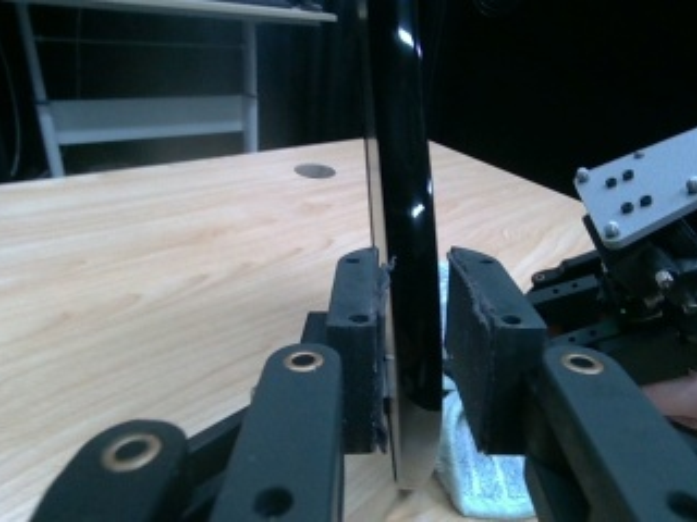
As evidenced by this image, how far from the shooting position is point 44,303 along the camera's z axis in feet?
1.03

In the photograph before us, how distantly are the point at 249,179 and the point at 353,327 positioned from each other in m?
0.48

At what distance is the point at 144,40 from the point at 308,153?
140.7 centimetres

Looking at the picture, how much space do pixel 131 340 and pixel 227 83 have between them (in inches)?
71.97

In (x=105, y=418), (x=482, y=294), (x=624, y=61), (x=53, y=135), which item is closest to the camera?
(x=482, y=294)

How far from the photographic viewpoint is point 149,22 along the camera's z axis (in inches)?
66.17

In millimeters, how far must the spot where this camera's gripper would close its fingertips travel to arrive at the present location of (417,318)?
27

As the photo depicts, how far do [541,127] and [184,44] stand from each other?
144.5 cm

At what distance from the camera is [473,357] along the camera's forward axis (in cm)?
8.3

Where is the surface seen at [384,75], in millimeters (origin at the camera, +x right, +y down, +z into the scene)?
(7, -35, 87)

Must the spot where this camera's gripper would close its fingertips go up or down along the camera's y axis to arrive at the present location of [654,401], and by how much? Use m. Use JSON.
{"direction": "down", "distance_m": 0.058}

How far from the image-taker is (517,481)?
223mm

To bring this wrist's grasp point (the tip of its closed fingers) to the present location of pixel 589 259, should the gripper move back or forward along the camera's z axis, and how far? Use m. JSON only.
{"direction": "forward", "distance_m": 0.138}

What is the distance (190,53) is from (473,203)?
1617 millimetres

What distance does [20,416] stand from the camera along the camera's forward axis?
9.35 inches

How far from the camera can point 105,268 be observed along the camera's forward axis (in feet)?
1.16

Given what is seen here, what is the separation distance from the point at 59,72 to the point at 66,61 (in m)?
0.04

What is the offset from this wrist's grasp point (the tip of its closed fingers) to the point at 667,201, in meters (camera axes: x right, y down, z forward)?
(0.106, -0.030, 0.059)

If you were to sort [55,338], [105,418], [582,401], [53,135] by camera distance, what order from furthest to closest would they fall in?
[53,135]
[55,338]
[105,418]
[582,401]

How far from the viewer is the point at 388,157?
0.09m

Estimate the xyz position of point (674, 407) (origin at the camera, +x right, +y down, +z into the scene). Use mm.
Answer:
(151, 68, 211)

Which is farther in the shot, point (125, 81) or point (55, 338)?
point (125, 81)

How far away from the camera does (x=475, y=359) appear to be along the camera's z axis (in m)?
0.08

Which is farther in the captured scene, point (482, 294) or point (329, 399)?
point (482, 294)

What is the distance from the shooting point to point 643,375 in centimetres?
20.2

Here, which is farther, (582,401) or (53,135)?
(53,135)

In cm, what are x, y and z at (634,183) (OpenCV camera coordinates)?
(11.7, -3.2, 18.8)
